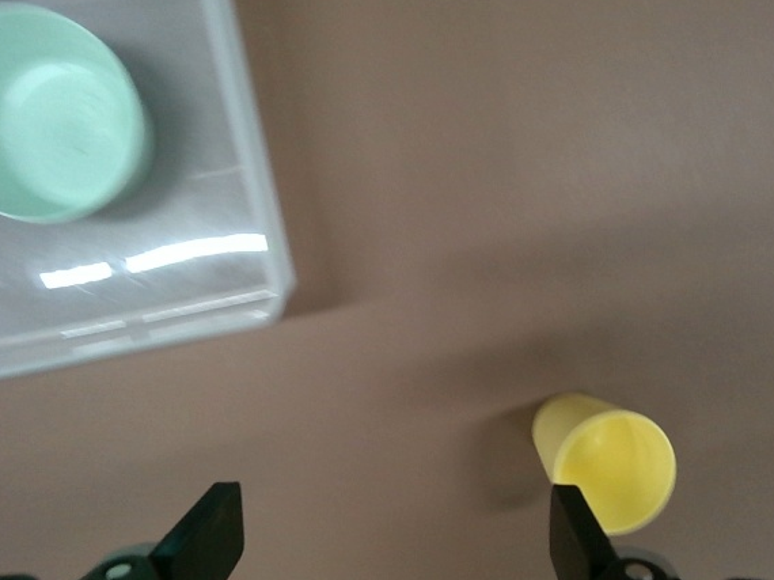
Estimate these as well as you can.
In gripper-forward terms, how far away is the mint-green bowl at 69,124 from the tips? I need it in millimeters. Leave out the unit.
194
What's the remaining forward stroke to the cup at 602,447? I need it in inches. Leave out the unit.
8.6
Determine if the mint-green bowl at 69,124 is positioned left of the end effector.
yes
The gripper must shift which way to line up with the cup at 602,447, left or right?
right
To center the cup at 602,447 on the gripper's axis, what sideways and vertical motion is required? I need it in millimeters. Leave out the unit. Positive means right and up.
(137, -53)
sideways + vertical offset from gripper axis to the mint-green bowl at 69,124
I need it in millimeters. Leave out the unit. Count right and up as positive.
(-227, 173)
